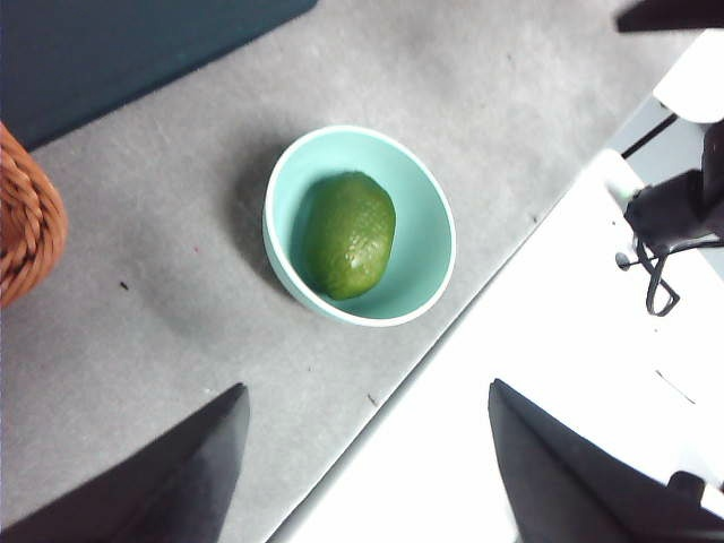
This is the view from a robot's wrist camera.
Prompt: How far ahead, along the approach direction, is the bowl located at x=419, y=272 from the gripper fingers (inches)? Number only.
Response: 7.7

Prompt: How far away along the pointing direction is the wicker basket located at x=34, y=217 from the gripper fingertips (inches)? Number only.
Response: 3.9

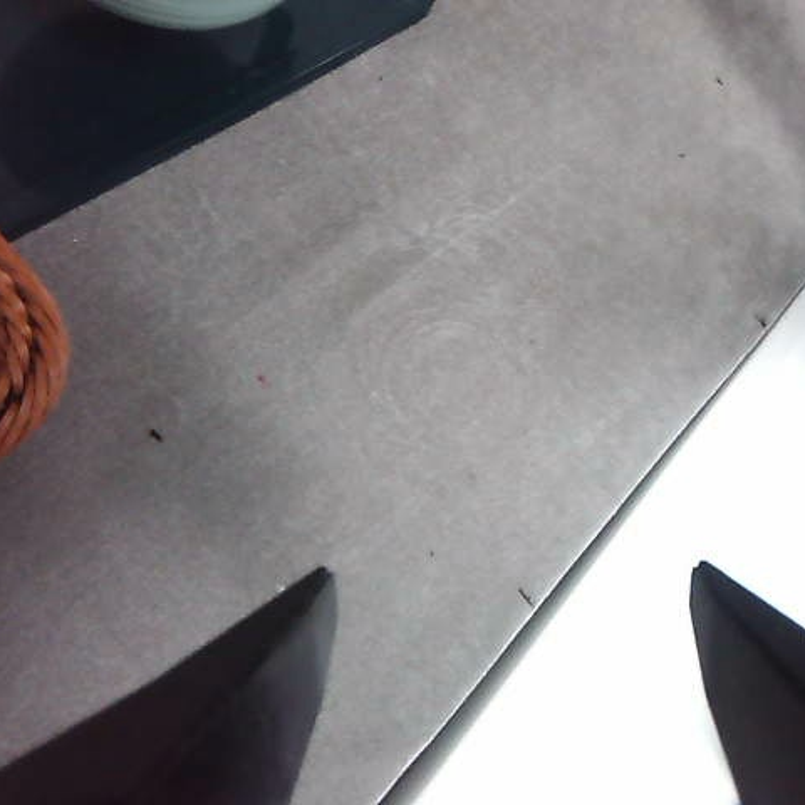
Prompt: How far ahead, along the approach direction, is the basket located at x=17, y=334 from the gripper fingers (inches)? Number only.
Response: 3.9

